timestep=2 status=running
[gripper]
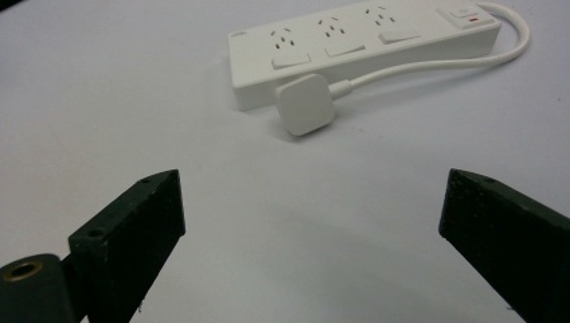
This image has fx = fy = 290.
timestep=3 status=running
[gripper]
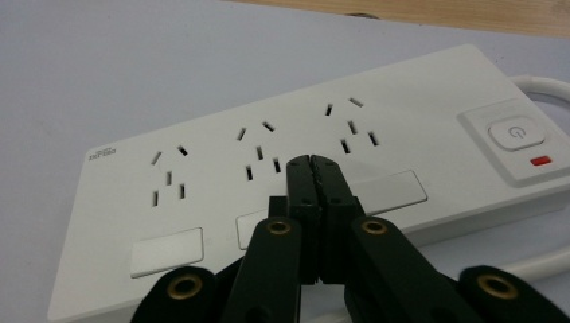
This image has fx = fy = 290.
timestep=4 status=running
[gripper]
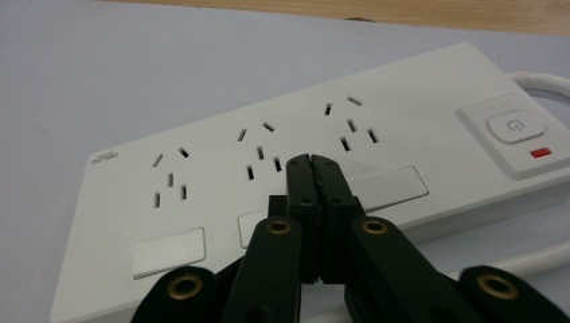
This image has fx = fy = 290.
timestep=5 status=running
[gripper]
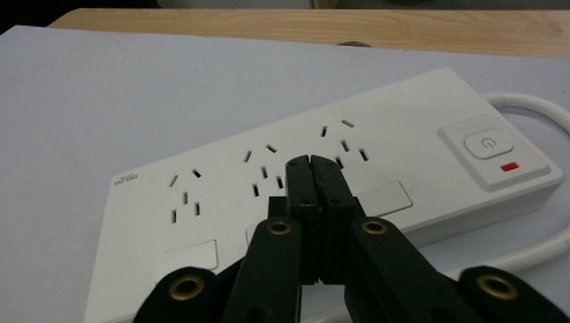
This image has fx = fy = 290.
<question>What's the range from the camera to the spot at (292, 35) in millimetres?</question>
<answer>318 millimetres</answer>
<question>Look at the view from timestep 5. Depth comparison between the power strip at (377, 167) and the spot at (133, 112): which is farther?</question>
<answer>the spot at (133, 112)</answer>
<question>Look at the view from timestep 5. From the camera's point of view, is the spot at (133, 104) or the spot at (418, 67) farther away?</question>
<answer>the spot at (133, 104)</answer>
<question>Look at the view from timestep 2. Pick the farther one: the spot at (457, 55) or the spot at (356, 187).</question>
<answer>the spot at (457, 55)</answer>
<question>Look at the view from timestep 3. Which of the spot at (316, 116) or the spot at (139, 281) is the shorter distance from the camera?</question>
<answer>the spot at (139, 281)</answer>
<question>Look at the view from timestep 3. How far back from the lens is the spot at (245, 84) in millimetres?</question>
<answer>201 millimetres</answer>
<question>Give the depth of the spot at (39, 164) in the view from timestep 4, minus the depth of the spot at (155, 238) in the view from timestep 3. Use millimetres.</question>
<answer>79 millimetres</answer>
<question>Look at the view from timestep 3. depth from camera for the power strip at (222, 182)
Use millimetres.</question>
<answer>129 millimetres</answer>
